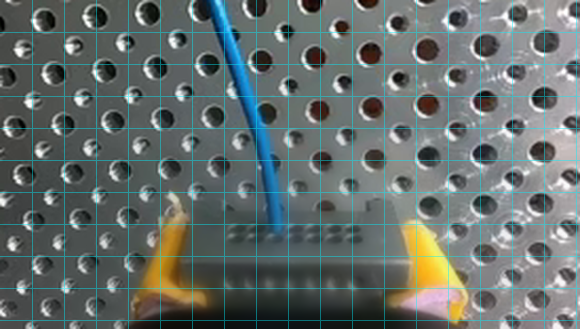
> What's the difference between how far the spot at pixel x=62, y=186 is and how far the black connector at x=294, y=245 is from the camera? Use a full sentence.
Subtracting the depth of the black connector at x=294, y=245 from that of the spot at pixel x=62, y=186 gives 14.4 cm.
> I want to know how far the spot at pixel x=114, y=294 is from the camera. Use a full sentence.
The z-distance from the camera to the spot at pixel x=114, y=294 is 27.0 cm.
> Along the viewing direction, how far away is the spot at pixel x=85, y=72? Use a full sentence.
The range from the camera to the spot at pixel x=85, y=72 is 24.1 cm.
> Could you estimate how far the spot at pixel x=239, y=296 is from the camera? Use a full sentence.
The spot at pixel x=239, y=296 lies at roughly 11.1 cm from the camera.
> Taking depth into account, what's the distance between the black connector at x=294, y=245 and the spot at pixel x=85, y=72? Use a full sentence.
Going straight from the black connector at x=294, y=245 to the spot at pixel x=85, y=72 covers 15.8 cm.
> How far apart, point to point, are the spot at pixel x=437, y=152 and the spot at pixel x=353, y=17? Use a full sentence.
Measured point to point, the spot at pixel x=437, y=152 and the spot at pixel x=353, y=17 are 6.0 cm apart.
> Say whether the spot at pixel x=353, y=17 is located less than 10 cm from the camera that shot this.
No
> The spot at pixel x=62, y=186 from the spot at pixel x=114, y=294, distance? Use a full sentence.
The real-world distance between the spot at pixel x=62, y=186 and the spot at pixel x=114, y=294 is approximately 5.1 cm.
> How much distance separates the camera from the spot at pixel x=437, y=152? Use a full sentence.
The distance from the camera to the spot at pixel x=437, y=152 comes out to 24.0 cm.
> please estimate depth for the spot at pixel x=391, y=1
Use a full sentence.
Relative to the camera, the spot at pixel x=391, y=1 sits at a depth of 22.2 cm.
